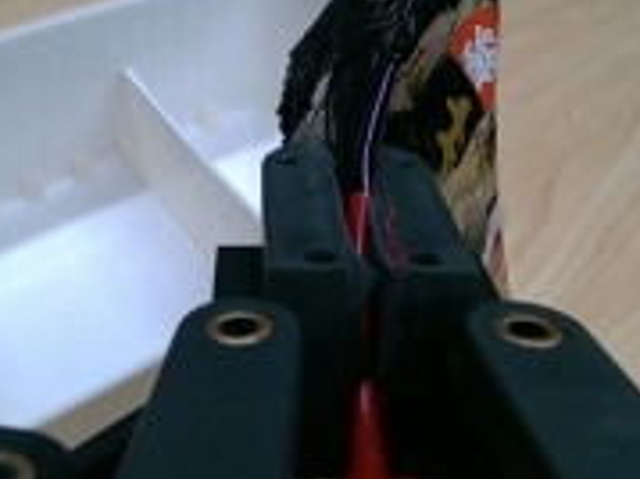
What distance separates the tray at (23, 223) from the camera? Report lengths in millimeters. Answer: I'd estimate 340 mm.
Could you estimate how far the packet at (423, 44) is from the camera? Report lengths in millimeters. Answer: Somewhere near 130 mm.
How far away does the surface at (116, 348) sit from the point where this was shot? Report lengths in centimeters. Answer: 31.9 cm from the camera.
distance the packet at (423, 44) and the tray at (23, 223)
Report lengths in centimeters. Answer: approx 26.0 cm
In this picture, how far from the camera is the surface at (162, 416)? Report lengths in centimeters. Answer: Somewhere near 6.1 cm.
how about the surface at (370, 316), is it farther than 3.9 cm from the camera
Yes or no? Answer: yes
